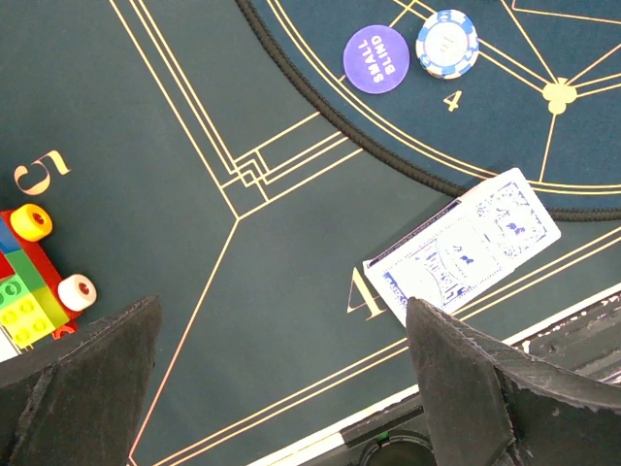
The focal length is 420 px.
- Any idea how far the gold-lined dark-blue mat at (508,136) is from the blue-and-white striped chip at (447,43), in mm? No need to be exact.
- Measured in 3D, the distance from the gold-lined dark-blue mat at (508,136) to the blue-and-white striped chip at (447,43) is 82mm.
- Which one is farther, camera-wise: the purple button disc at (375,59) or the point at (239,399)?
- Between the purple button disc at (375,59) and the point at (239,399), the greater distance from the camera belongs to the point at (239,399).
- Which has the larger depth value, the gold-lined dark-blue mat at (508,136) or the point at (581,399)?
- Of the gold-lined dark-blue mat at (508,136) and the point at (581,399), the camera is farther from the gold-lined dark-blue mat at (508,136).
